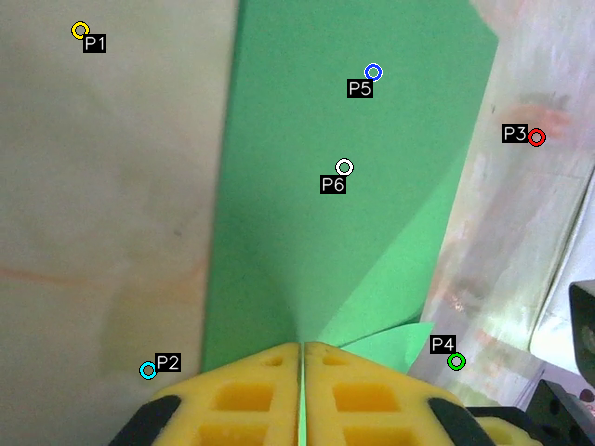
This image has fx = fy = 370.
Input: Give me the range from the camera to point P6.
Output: I'd say 8.9 centimetres.
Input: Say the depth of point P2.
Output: The camera is 6.5 centimetres from point P2.
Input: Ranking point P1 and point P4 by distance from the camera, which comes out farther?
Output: Probably point P4.
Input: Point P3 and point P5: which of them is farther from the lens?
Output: Point P3 is the more distant one.
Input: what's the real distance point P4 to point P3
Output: My estimate is 13.6 centimetres.
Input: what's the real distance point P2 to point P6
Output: About 6.0 centimetres, straight-line.
